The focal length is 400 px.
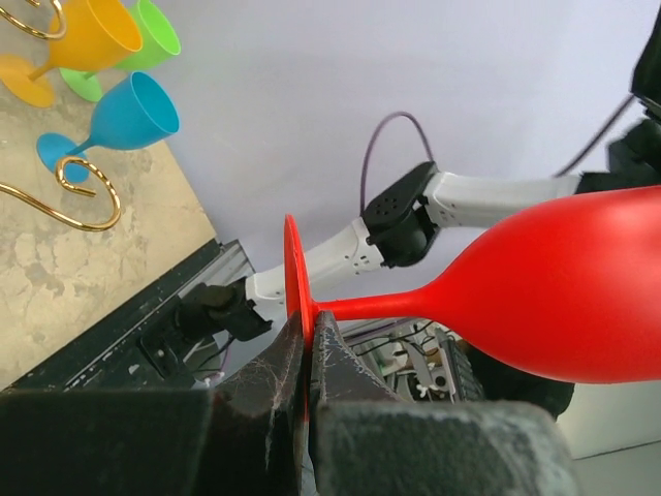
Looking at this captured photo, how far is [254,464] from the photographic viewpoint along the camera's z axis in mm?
50

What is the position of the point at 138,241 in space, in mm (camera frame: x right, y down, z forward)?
(-312, -16, 632)

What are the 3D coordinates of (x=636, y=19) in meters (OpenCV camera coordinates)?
(0.492, -0.380, 0.651)

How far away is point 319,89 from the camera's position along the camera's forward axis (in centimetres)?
76.9

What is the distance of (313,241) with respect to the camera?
889 mm

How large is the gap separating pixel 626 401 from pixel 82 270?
10.452 feet

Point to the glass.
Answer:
[578, 300]

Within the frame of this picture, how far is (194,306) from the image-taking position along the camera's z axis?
0.610m

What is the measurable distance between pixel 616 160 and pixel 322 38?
0.538 meters

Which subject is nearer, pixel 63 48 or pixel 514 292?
pixel 514 292

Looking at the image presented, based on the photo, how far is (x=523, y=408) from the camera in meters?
0.033

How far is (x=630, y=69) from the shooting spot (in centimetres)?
67.9

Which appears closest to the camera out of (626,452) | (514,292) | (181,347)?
(514,292)

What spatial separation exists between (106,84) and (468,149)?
66.8 centimetres

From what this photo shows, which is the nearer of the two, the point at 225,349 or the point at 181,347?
the point at 181,347

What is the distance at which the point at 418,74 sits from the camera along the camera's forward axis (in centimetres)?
73.4

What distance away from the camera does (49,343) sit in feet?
1.454

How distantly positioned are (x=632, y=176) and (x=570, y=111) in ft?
1.301
